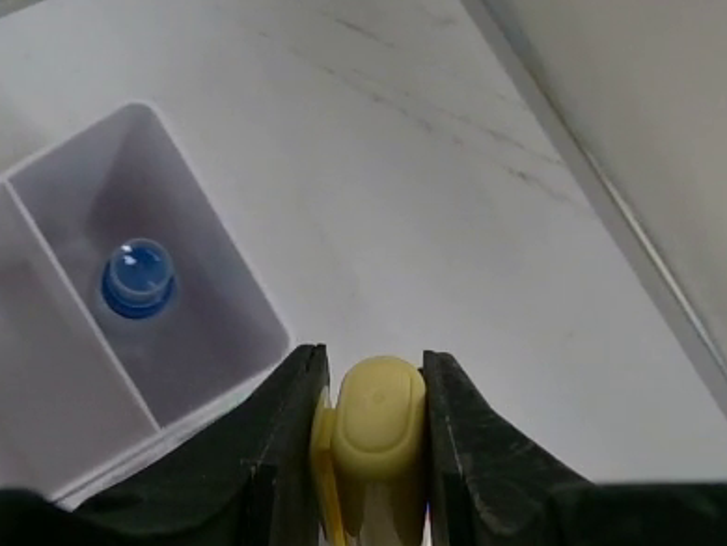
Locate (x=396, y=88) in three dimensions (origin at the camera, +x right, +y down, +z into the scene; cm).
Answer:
(1.9, -10.4, 41.1)

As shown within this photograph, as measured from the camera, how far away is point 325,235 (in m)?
0.382

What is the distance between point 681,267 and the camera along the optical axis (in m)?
0.456

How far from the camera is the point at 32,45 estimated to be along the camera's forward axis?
35.3 centimetres

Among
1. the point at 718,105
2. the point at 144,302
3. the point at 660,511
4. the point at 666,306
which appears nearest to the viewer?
the point at 660,511

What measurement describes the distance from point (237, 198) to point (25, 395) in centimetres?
13.3

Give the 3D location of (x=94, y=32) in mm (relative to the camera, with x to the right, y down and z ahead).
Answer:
(-131, -117, 363)

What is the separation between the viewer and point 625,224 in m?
0.451

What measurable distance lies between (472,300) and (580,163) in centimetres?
12.2

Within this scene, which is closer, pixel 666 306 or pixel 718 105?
pixel 718 105

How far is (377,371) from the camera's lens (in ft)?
0.409

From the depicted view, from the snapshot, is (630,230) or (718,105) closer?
(718,105)

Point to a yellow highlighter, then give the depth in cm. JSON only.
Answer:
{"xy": [379, 442], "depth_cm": 11.5}

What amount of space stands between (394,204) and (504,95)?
10.2 cm

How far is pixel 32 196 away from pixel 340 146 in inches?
6.83

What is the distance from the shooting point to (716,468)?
436 mm

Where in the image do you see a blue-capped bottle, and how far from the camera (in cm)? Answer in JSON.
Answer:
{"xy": [138, 278], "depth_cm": 22.3}

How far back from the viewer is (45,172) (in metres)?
0.245

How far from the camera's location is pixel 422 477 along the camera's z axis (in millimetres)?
119
